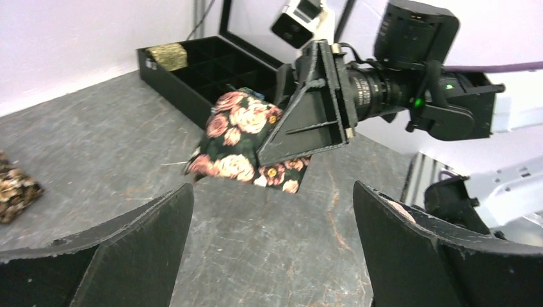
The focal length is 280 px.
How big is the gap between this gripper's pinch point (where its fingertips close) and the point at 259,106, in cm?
11.1

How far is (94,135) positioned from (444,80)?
567 millimetres

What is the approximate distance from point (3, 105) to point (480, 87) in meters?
0.750

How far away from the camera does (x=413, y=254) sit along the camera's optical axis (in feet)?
0.275

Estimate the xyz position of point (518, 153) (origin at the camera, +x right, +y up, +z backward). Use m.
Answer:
(0.535, 0.001, -0.603)

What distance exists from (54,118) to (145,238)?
1.916ft

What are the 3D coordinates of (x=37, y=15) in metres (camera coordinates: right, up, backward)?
(-0.428, 0.249, -0.492)

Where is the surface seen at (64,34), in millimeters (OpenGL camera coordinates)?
(-419, 239, -544)

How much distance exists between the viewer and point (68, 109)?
550 millimetres

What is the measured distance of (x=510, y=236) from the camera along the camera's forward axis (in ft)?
1.825

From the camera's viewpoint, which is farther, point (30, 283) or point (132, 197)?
point (132, 197)

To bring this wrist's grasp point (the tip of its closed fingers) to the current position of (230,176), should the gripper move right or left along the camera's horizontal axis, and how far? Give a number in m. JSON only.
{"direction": "left", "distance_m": 0.035}

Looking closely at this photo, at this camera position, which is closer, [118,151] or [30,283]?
[30,283]

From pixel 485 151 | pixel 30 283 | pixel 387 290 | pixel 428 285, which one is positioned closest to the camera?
pixel 30 283

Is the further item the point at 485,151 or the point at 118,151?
the point at 485,151

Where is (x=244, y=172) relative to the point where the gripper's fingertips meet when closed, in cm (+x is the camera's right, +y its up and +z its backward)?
(-2.4, 0.3, -8.3)

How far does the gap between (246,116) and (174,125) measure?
1.296ft

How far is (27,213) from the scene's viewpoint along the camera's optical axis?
383 mm

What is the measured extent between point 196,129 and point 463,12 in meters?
0.572

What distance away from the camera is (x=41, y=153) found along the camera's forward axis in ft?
1.511

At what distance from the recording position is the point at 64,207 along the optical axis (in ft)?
1.315

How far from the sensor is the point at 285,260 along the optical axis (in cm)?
41.7

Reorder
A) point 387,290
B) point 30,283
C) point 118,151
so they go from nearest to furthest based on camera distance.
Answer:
1. point 30,283
2. point 387,290
3. point 118,151

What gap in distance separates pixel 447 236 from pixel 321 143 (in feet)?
0.614

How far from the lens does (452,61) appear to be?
56.6cm

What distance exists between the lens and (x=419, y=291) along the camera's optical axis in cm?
8.0

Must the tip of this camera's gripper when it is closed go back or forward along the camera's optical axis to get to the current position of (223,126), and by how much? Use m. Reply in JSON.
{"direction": "forward", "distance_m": 0.086}
